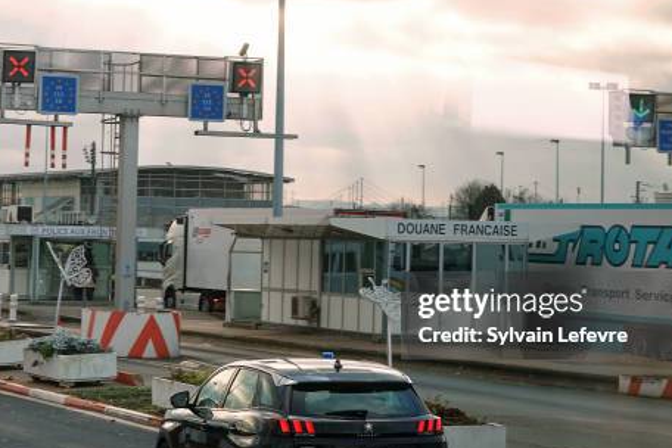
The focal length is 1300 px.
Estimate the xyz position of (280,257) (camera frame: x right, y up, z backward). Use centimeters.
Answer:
(-163, -98, -3837)

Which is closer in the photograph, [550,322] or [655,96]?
[550,322]

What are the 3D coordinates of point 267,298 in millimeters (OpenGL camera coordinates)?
(-2052, -2228, -39056)

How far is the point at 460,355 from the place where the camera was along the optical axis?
1175 inches

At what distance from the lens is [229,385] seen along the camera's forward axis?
11.0 m

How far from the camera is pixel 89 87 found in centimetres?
3071

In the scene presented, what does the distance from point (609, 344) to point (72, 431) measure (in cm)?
1701

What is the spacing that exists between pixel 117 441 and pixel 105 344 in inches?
538

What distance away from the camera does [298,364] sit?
10.6 m

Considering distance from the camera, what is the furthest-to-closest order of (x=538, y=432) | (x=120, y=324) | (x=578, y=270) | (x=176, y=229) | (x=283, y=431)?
(x=176, y=229) > (x=578, y=270) > (x=120, y=324) > (x=538, y=432) > (x=283, y=431)

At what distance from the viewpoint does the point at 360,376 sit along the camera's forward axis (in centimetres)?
1014

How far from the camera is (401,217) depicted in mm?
35618

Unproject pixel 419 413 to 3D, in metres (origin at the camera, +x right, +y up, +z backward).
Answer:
(0.64, -1.45, -10.03)

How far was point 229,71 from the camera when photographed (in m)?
31.9

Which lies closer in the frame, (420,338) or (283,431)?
(283,431)

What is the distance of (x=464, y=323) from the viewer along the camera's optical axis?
104 ft

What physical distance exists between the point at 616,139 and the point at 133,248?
12966 millimetres

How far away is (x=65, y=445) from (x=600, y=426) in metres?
7.82

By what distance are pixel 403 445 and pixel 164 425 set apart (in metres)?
2.99

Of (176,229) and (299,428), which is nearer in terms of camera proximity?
(299,428)

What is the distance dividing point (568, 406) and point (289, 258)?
16944 mm

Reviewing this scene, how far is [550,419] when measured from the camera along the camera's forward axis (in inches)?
778

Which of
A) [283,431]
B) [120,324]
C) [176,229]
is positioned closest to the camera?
[283,431]
